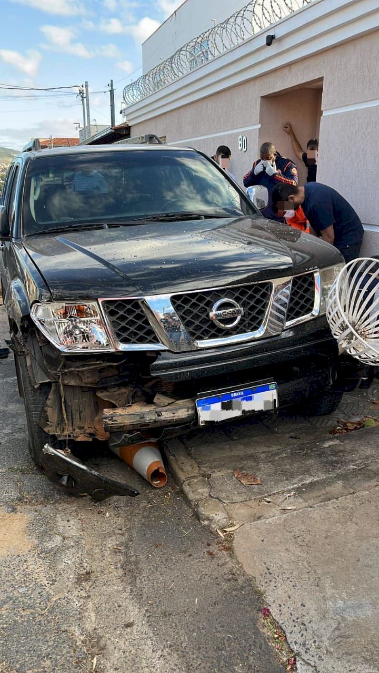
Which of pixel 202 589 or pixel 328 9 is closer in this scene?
pixel 202 589

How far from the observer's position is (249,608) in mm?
2250

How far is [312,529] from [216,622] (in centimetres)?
72

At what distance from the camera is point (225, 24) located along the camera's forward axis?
29.8ft

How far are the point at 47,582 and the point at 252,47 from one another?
8077 mm

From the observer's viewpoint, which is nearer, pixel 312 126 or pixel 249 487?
pixel 249 487

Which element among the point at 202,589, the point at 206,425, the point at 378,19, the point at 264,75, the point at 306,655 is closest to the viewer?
the point at 306,655

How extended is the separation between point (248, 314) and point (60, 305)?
967mm

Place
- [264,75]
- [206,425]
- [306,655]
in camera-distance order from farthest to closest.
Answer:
[264,75] > [206,425] > [306,655]

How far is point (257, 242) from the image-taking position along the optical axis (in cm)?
328

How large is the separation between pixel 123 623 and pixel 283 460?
4.86 ft

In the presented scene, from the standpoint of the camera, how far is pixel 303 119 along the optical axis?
8555mm

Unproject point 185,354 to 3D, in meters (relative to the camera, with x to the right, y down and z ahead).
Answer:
(-0.02, 0.09, 2.77)

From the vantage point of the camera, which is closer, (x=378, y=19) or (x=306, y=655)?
(x=306, y=655)

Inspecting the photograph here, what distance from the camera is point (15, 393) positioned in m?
4.72

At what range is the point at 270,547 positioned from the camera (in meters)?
2.57

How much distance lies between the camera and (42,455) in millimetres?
2912

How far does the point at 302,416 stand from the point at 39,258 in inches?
82.7

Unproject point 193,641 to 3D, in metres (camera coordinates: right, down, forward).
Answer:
(0.02, 1.15, 2.10)

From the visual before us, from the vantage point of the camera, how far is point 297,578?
238cm

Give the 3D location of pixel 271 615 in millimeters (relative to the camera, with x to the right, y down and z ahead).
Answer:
(327, 1109, 2203)

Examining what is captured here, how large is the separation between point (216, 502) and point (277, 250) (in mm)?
1439

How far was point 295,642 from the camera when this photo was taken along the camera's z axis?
2.06 metres
